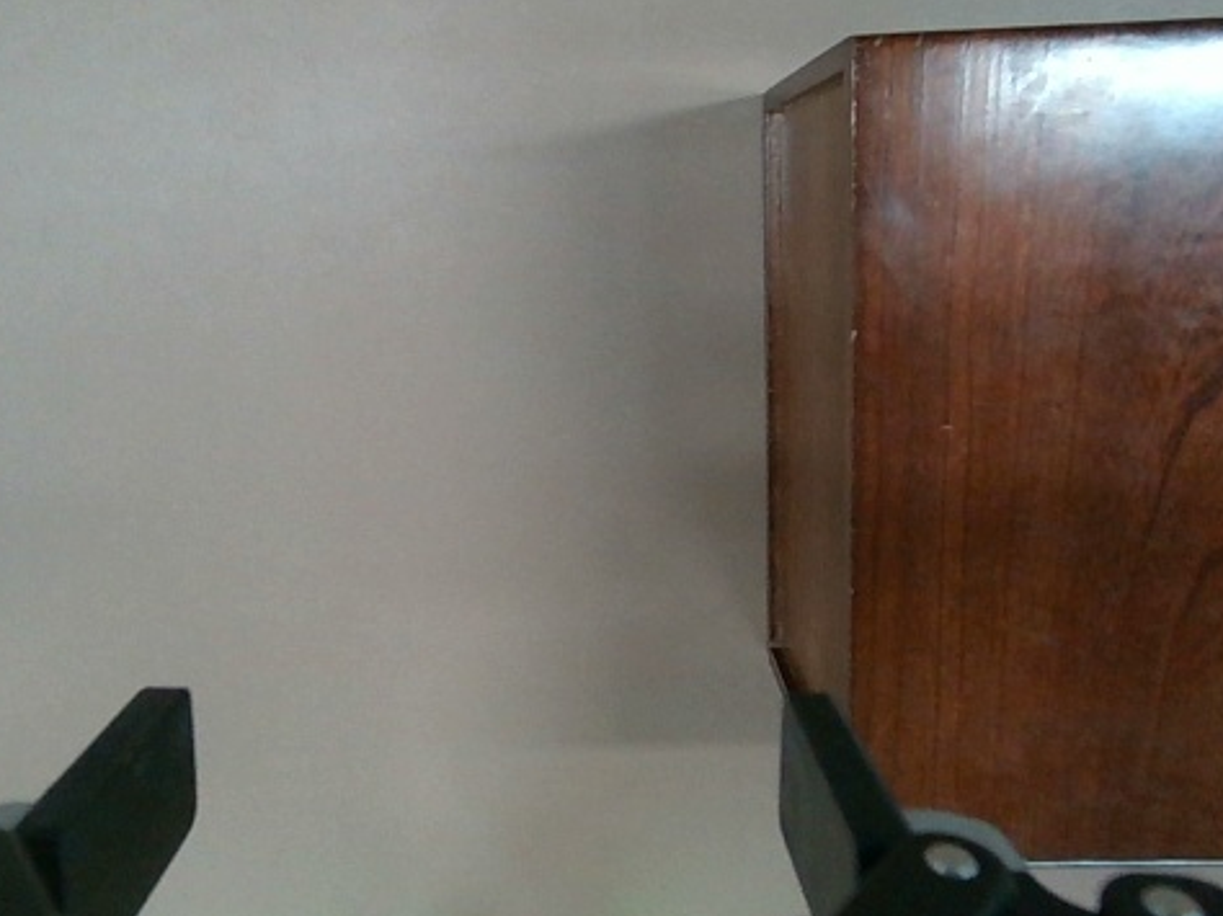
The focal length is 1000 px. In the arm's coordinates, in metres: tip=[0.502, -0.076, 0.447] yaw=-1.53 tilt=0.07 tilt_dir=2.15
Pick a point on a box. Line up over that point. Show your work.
Box: pixel (1110, 432)
Spot straight below the gripper: (576, 377)
Gap right in the picture ≈ 0.217 m
Gap up in the picture ≈ 0.003 m
Picture right, in the arm's axes = (cos(yaw), sin(yaw)) = (cos(-1.53), sin(-1.53)) = (0.041, -0.999)
Picture up, in the arm's axes = (-sin(yaw), cos(yaw)) = (0.999, 0.041)
Move = gap right × picture right + gap up × picture up = 0.217 × (0.041, -0.999) + 0.003 × (0.999, 0.041) = (0.012, -0.217) m
New position = tip + move = (0.502, -0.076) + (0.012, -0.217) = (0.514, -0.293) m
Distance to move = √(0.012² + (-0.217)²) = 0.217 m
Lined up before the move (within 0.02 m)? 0.217 ≥ 0.02, so no
